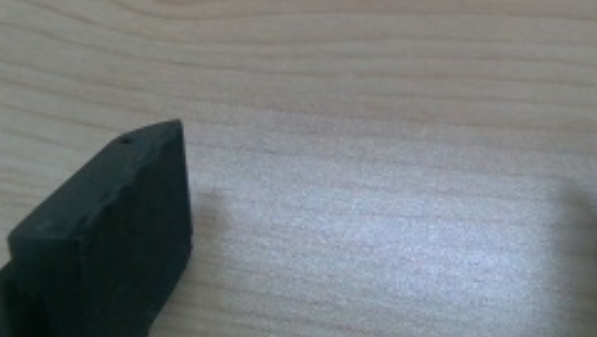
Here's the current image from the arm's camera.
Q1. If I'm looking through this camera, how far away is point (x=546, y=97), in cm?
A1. Depth: 11.4cm.

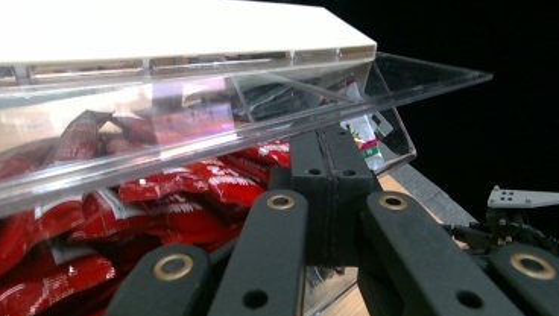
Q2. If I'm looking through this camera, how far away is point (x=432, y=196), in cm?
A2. Depth: 158.5cm.

